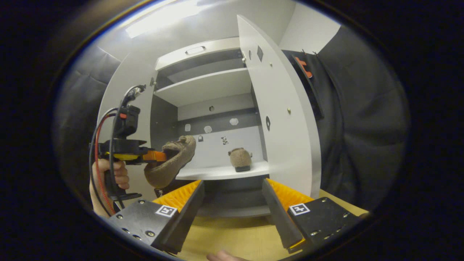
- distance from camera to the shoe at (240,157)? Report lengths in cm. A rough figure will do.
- roughly 39 cm
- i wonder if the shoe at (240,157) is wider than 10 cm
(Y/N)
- N
